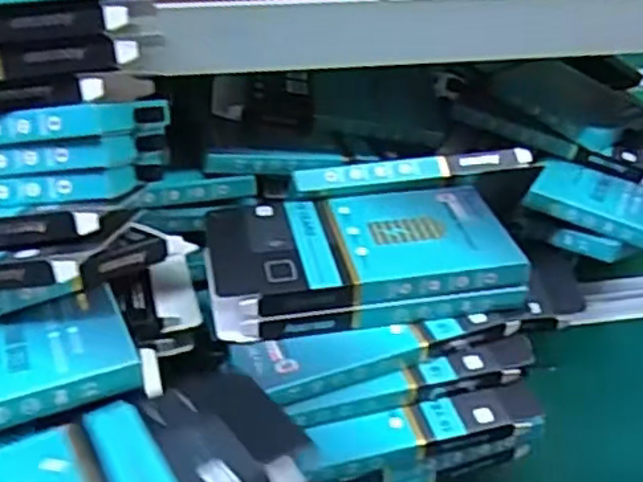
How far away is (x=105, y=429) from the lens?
0.26m

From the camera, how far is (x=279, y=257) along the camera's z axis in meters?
0.37

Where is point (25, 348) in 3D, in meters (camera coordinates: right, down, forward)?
(-0.120, 0.044, 0.309)

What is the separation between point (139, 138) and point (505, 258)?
185 mm

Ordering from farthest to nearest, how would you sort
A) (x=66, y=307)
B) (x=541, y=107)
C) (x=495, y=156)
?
(x=541, y=107)
(x=495, y=156)
(x=66, y=307)

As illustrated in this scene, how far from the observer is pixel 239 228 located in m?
0.39

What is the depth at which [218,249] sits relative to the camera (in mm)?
371

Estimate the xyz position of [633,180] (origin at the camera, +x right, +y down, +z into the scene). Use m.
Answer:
(0.204, -0.039, 0.501)

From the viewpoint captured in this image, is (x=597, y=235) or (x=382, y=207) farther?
(x=597, y=235)

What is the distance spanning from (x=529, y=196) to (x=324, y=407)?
208mm

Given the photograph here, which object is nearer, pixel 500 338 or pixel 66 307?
pixel 66 307

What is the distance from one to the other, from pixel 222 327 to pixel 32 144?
11.7 cm

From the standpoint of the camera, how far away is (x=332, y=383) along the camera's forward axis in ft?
1.16

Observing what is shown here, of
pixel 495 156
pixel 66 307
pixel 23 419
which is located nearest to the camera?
pixel 23 419

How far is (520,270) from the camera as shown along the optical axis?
0.37 m

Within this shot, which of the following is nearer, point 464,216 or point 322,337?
point 322,337

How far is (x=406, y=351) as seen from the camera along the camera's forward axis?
0.36 m

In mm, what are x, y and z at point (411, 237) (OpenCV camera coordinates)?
(46, -2, 387)

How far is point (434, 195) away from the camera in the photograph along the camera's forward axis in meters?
0.42

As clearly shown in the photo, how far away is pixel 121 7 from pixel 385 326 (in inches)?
7.36

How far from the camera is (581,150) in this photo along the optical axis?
502mm

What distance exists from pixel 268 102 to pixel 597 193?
21.7 cm

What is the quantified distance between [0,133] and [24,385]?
109mm
